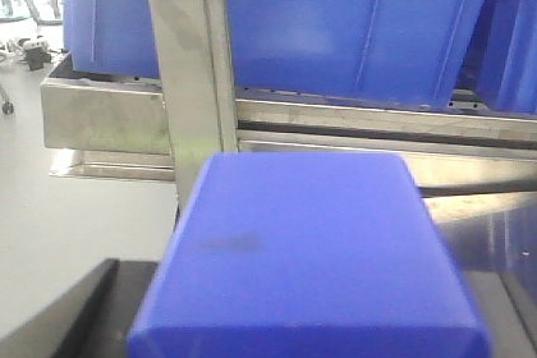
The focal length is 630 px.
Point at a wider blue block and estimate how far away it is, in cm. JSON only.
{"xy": [308, 344], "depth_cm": 7.2}
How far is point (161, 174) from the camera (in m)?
0.657
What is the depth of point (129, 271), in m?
0.107
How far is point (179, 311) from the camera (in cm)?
7.4
